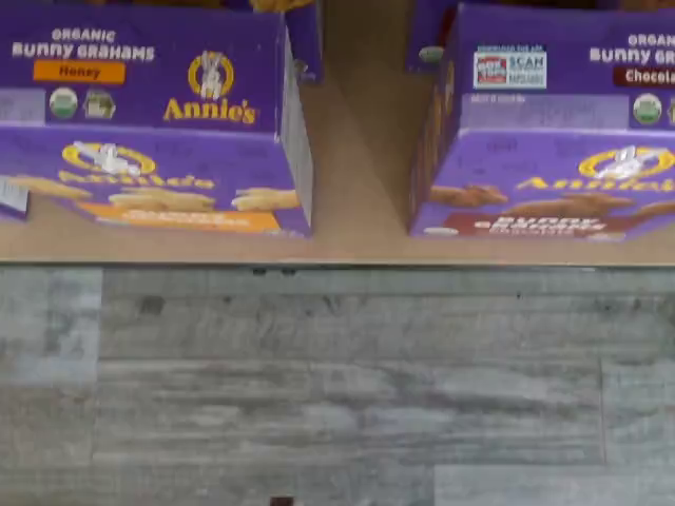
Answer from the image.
| deeper of the spot at x=379, y=439 and the spot at x=284, y=130 | The spot at x=379, y=439 |
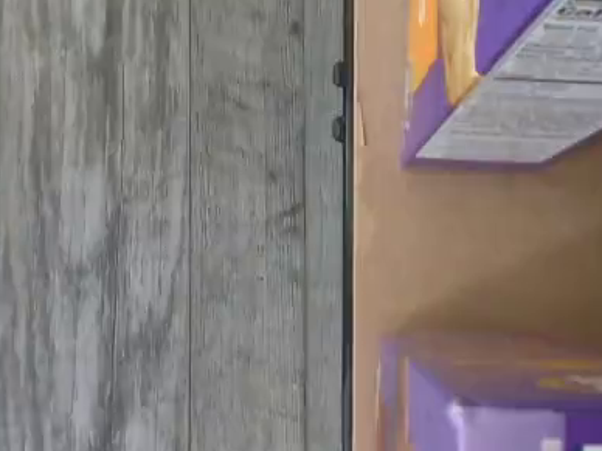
| deeper of the spot at x=574, y=13 and the spot at x=3, y=19 | The spot at x=3, y=19 |
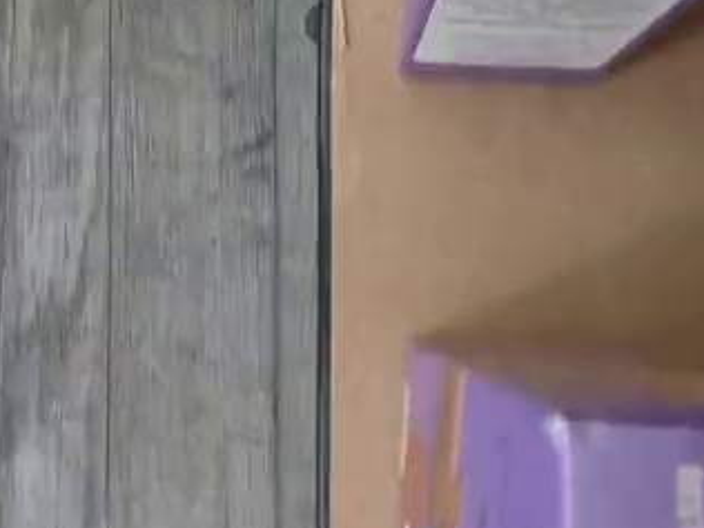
| deeper of the spot at x=397, y=212 and the spot at x=250, y=339 | The spot at x=250, y=339 |
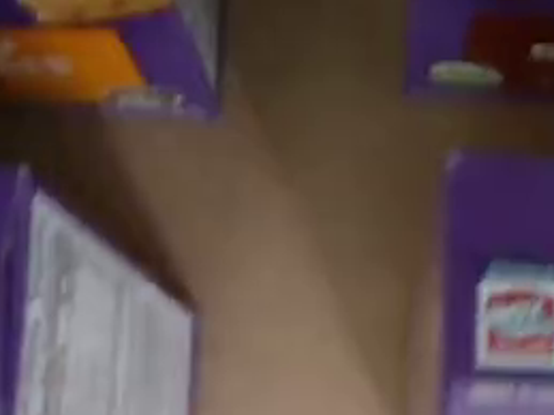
| deeper of the spot at x=514, y=351 and the spot at x=296, y=234 | The spot at x=296, y=234 |
